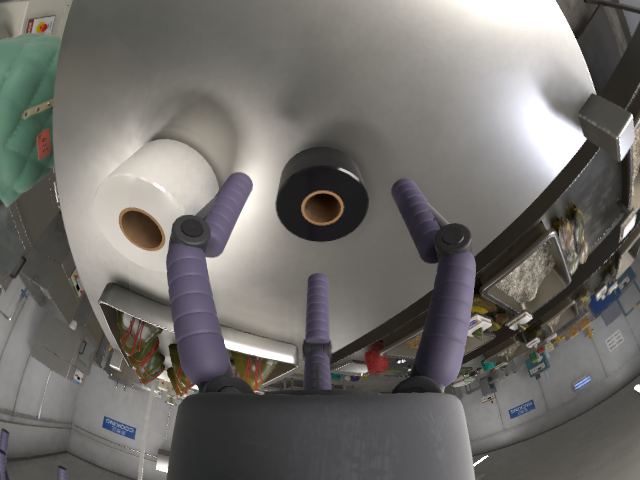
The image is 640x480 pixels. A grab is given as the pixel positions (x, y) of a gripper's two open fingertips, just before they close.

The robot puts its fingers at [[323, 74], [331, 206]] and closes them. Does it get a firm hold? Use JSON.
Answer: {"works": false, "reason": "finger_hits_object"}

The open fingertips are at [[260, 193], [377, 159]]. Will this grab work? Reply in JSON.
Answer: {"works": true}

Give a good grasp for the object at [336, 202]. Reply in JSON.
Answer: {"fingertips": [[263, 193], [378, 184]]}

